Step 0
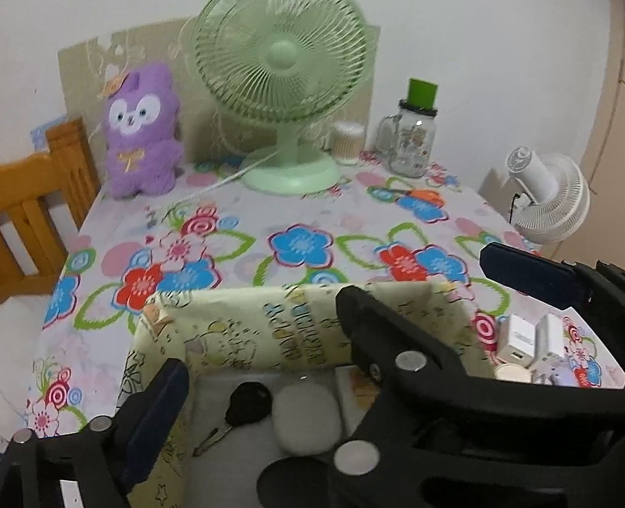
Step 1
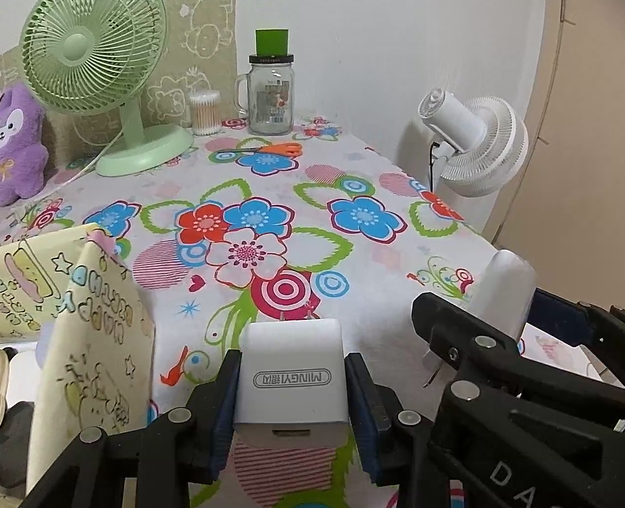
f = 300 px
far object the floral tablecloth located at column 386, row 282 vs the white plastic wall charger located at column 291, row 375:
the floral tablecloth
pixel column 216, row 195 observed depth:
335 mm
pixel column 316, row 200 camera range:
334 mm
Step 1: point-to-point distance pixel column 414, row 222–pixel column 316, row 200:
111 mm
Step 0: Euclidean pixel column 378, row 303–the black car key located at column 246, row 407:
155 mm
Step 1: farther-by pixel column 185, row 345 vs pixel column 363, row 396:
107 mm
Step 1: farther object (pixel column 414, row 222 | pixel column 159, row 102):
pixel column 159, row 102
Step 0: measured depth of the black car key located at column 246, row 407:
193 mm
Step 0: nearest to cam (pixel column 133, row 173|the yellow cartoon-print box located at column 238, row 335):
the yellow cartoon-print box located at column 238, row 335
